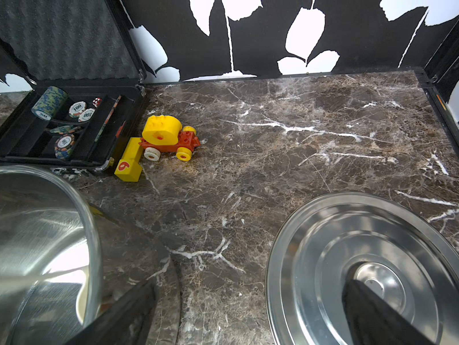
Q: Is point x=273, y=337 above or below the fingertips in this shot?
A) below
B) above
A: A)
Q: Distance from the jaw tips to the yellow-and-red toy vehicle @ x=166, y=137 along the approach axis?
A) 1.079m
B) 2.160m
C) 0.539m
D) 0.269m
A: D)
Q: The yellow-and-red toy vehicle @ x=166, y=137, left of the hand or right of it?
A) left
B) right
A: A)
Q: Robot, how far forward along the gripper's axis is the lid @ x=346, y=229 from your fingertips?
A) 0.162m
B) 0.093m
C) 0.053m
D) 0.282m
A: A)
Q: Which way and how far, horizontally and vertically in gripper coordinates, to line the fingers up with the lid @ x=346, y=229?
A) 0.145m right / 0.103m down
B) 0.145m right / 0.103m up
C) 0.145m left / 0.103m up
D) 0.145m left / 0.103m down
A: A)
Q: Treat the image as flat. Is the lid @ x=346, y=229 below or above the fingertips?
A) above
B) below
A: A)
